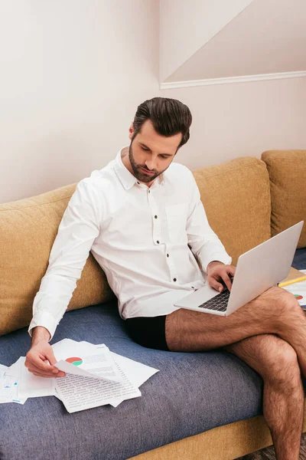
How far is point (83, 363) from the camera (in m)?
1.665
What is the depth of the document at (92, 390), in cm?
157.2
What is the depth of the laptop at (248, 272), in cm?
174.5
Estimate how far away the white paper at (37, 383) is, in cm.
159.4
